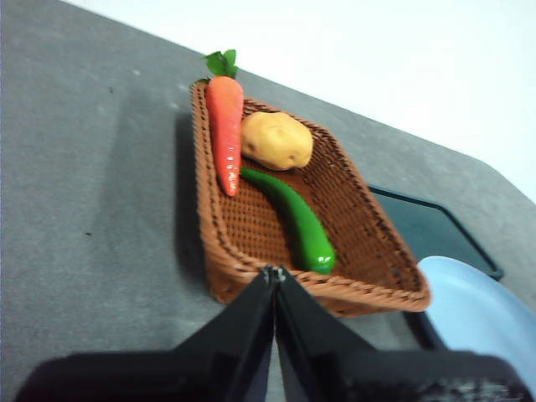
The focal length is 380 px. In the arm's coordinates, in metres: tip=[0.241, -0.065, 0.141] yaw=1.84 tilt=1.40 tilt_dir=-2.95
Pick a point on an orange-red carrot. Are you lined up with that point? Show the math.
Orange-red carrot: at (224, 129)
Spot straight below the gripper: below the image
Error right in the image ≈ -0.026 m
Error up in the image ≈ 0.272 m
Image right, in the arm's axes = (cos(yaw), sin(yaw)) = (cos(1.84), sin(1.84)) = (-0.266, 0.964)
Image up, in the arm's axes = (-sin(yaw), cos(yaw)) = (-0.964, -0.266)
Move = error right × image right + error up × image up = -0.026 × (-0.266, 0.964) + 0.272 × (-0.964, -0.266) = (-0.255, -0.097) m
Goal = tip + move = (0.241, -0.065) + (-0.255, -0.097) = (-0.014, -0.162) m
Distance to move = √((-0.255)² + (-0.097)²) = 0.273 m
Lined up (within 0.02 m)? 0.273 ≥ 0.02, so no
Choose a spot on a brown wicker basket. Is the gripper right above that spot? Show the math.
Brown wicker basket: at (219, 251)
Spot straight below the gripper: below the image
Error right in the image ≈ -0.007 m
Error up in the image ≈ 0.081 m
Image right, in the arm's axes = (cos(yaw), sin(yaw)) = (cos(1.84), sin(1.84)) = (-0.266, 0.964)
Image up, in the arm's axes = (-sin(yaw), cos(yaw)) = (-0.964, -0.266)
Move = error right × image right + error up × image up = -0.007 × (-0.266, 0.964) + 0.081 × (-0.964, -0.266) = (-0.076, -0.028) m
Goal = tip + move = (0.241, -0.065) + (-0.076, -0.028) = (0.165, -0.093) m
Distance to move = √((-0.076)² + (-0.028)²) = 0.081 m
Lined up (within 0.02 m)? 0.081 ≥ 0.02, so no
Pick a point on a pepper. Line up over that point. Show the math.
Pepper: at (297, 223)
Spot straight below the gripper: below the image
Error right in the image ≈ 0.063 m
Error up in the image ≈ 0.183 m
Image right, in the arm's axes = (cos(yaw), sin(yaw)) = (cos(1.84), sin(1.84)) = (-0.266, 0.964)
Image up, in the arm's axes = (-sin(yaw), cos(yaw)) = (-0.964, -0.266)
Move = error right × image right + error up × image up = 0.063 × (-0.266, 0.964) + 0.183 × (-0.964, -0.266) = (-0.193, 0.012) m
Goal = tip + move = (0.241, -0.065) + (-0.193, 0.012) = (0.048, -0.053) m
Distance to move = √((-0.193)² + 0.012²) = 0.193 m
Lined up before the move (within 0.02 m)? 0.193 ≥ 0.02, so no
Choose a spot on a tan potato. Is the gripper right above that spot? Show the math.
Tan potato: at (277, 141)
Spot straight below the gripper: below the image
Error right in the image ≈ 0.033 m
Error up in the image ≈ 0.298 m
Image right, in the arm's axes = (cos(yaw), sin(yaw)) = (cos(1.84), sin(1.84)) = (-0.266, 0.964)
Image up, in the arm's axes = (-sin(yaw), cos(yaw)) = (-0.964, -0.266)
Move = error right × image right + error up × image up = 0.033 × (-0.266, 0.964) + 0.298 × (-0.964, -0.266) = (-0.296, -0.047) m
Goal = tip + move = (0.241, -0.065) + (-0.296, -0.047) = (-0.055, -0.112) m
Distance to move = √((-0.296)² + (-0.047)²) = 0.300 m
Lined up (within 0.02 m)? 0.300 ≥ 0.02, so no
